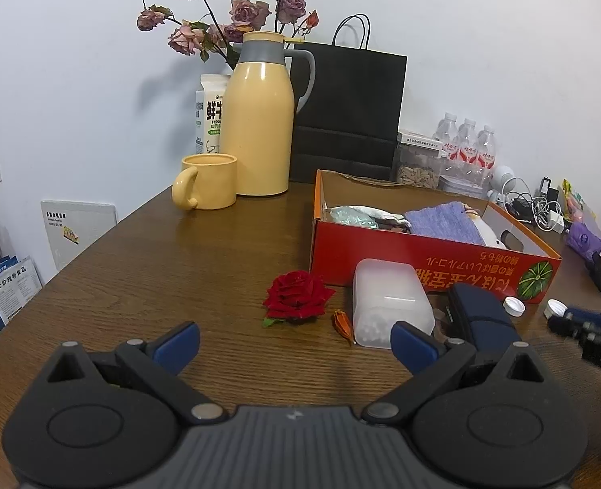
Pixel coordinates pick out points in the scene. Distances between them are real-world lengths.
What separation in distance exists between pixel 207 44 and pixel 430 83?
0.550 m

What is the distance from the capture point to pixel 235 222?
436mm

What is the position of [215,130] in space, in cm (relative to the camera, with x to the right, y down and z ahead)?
(-17.4, -23.7, 57.4)

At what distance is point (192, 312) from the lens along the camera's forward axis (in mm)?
253

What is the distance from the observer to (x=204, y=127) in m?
0.570

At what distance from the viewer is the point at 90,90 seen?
687mm

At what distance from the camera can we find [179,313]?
0.816 ft

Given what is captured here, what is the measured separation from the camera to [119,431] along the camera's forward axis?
0.044m

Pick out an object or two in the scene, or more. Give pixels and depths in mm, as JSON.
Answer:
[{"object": "black paper bag", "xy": [347, 114], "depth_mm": 610}, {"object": "plastic case", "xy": [390, 305], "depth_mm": 224}, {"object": "yellow thermos", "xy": [257, 126], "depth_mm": 491}, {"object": "small orange bud", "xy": [343, 323], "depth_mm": 250}]

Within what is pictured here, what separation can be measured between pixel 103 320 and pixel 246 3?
0.567m

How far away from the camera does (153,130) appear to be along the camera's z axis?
749mm

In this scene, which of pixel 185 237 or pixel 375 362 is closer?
pixel 375 362

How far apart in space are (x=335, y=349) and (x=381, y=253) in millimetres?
107

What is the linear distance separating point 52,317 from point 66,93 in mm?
933

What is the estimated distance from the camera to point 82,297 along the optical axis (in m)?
0.242

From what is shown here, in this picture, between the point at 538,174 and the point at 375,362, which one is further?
the point at 538,174

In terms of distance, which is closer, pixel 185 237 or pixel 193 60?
pixel 185 237

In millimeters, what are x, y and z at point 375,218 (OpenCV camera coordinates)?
(91, -31, 358)
